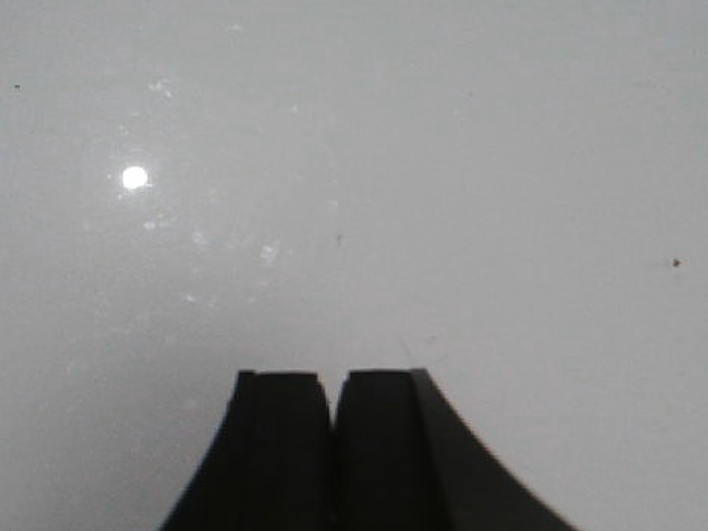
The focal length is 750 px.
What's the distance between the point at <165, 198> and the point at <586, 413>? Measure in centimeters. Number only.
20.7

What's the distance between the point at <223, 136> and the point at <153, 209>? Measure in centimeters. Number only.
5.1

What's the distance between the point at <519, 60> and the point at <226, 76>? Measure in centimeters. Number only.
15.2

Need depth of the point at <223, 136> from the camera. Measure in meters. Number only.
0.362

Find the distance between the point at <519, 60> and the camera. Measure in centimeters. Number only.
38.8

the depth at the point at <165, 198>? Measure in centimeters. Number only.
34.7

